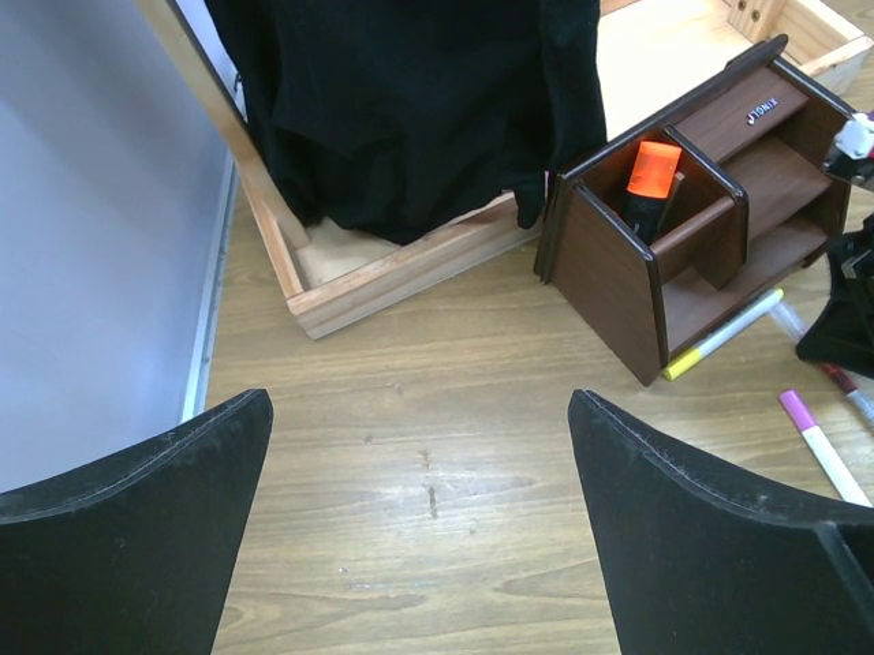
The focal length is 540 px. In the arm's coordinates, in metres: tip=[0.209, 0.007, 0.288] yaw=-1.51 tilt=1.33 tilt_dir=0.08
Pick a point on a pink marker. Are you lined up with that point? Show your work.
Pink marker: pixel (826, 456)
Spot straight below the gripper: (472, 522)
Error right in the image ≈ 0.259 m
Error up in the image ≈ 0.038 m
Image right, in the arm's axes = (cos(yaw), sin(yaw)) = (cos(-1.51), sin(-1.51)) = (0.061, -0.998)
Image up, in the arm's axes = (-sin(yaw), cos(yaw)) = (0.998, 0.061)
Move = error right × image right + error up × image up = 0.259 × (0.061, -0.998) + 0.038 × (0.998, 0.061) = (0.054, -0.256) m
New position = tip + move = (0.209, 0.007) + (0.054, -0.256) = (0.263, -0.249) m
Length of the move = √(0.054² + (-0.256)²) = 0.262 m
Lined up (within 0.02 m)? 0.262 ≥ 0.02, so no
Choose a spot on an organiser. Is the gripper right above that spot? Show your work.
Organiser: pixel (742, 228)
Spot straight below the gripper: (472, 522)
Error right in the image ≈ 0.189 m
Error up in the image ≈ 0.167 m
Image right, in the arm's axes = (cos(yaw), sin(yaw)) = (cos(-1.51), sin(-1.51)) = (0.061, -0.998)
Image up, in the arm's axes = (-sin(yaw), cos(yaw)) = (0.998, 0.061)
Move = error right × image right + error up × image up = 0.189 × (0.061, -0.998) + 0.167 × (0.998, 0.061) = (0.178, -0.178) m
New position = tip + move = (0.209, 0.007) + (0.178, -0.178) = (0.387, -0.171) m
Length of the move = √(0.178² + (-0.178)²) = 0.252 m
Lined up (within 0.02 m)? 0.252 ≥ 0.02, so no
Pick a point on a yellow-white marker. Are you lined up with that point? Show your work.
Yellow-white marker: pixel (769, 300)
Spot straight below the gripper: (472, 522)
Error right in the image ≈ 0.248 m
Error up in the image ≈ 0.164 m
Image right, in the arm's axes = (cos(yaw), sin(yaw)) = (cos(-1.51), sin(-1.51)) = (0.061, -0.998)
Image up, in the arm's axes = (-sin(yaw), cos(yaw)) = (0.998, 0.061)
Move = error right × image right + error up × image up = 0.248 × (0.061, -0.998) + 0.164 × (0.998, 0.061) = (0.179, -0.237) m
New position = tip + move = (0.209, 0.007) + (0.179, -0.237) = (0.388, -0.230) m
Length of the move = √(0.179² + (-0.237)²) = 0.297 m
Lined up (within 0.02 m)? 0.297 ≥ 0.02, so no
